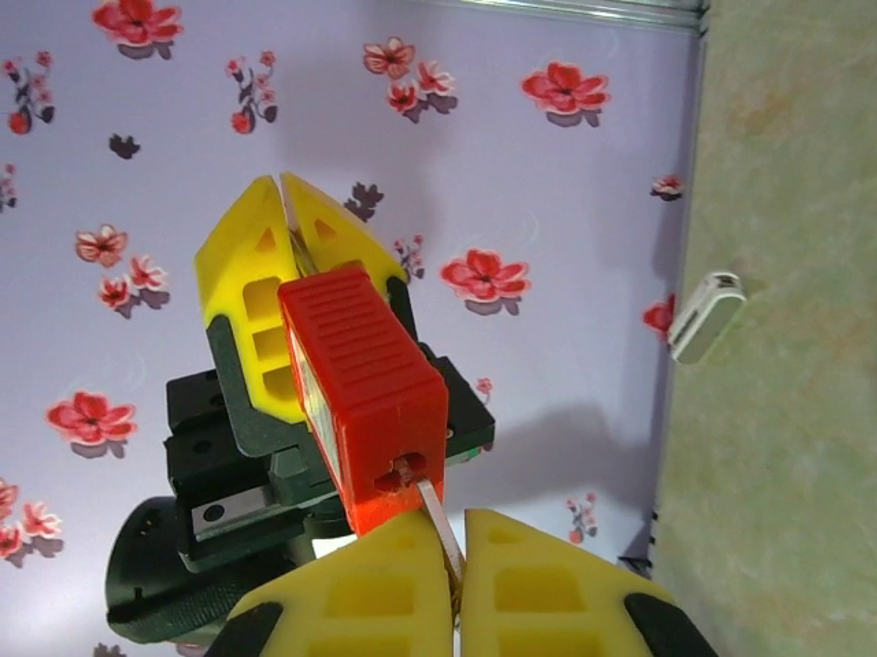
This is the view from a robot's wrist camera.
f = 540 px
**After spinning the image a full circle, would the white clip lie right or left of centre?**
right

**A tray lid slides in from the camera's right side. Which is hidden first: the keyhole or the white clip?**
the white clip

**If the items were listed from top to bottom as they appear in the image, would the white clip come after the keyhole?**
no

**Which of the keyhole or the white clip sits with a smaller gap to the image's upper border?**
the white clip

